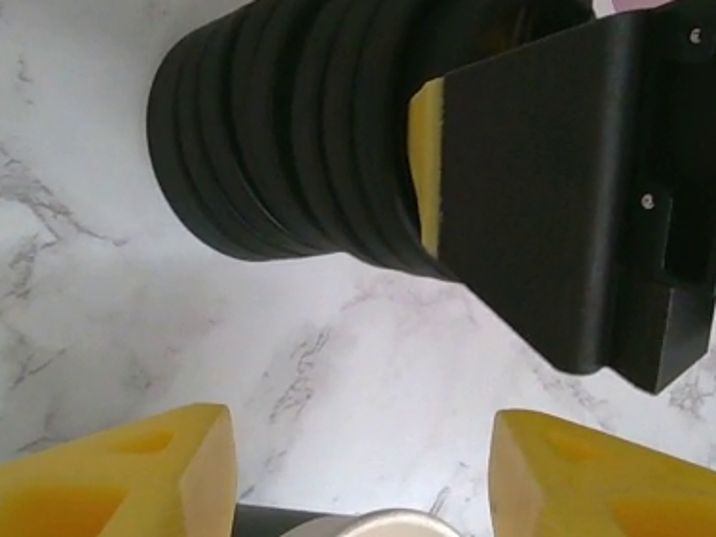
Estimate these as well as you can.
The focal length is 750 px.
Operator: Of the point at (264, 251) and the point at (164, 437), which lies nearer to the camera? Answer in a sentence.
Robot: Comparing how far the point at (264, 251) and the point at (164, 437) are from the camera, the nearer is the point at (164, 437).
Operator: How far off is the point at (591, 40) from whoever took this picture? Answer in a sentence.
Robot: The point at (591, 40) appears at a camera distance of 106 mm.
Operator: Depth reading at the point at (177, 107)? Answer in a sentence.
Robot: Relative to the camera, the point at (177, 107) sits at a depth of 232 mm.
